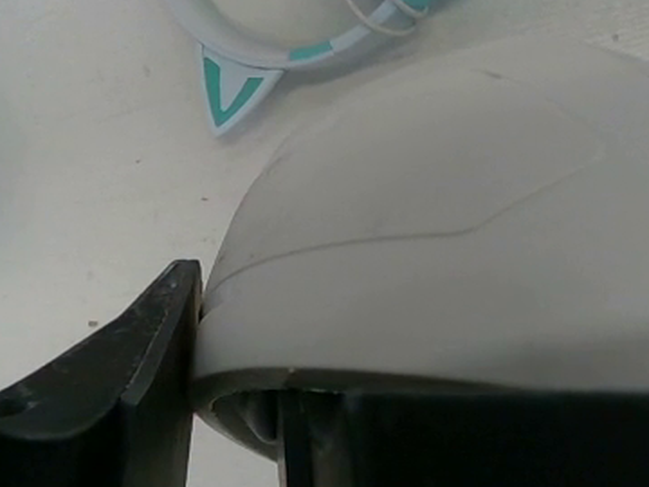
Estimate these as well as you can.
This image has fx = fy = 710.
In camera coordinates, the spot at pixel <491, 107> has a depth of 7.8 cm.
The range from the camera to the spot at pixel <422, 188> is 7.8 cm.
The photo places the spot at pixel <154, 17> at a depth of 38.8 cm.
Looking through the camera, the spot at pixel <482, 294> is about 6.8 cm away.
Depth-wise, of the spot at pixel <559, 441> and the spot at pixel <518, 82>, the nearer is the spot at pixel <559, 441>.
The z-distance from the camera to the spot at pixel <428, 161> is 7.9 cm.
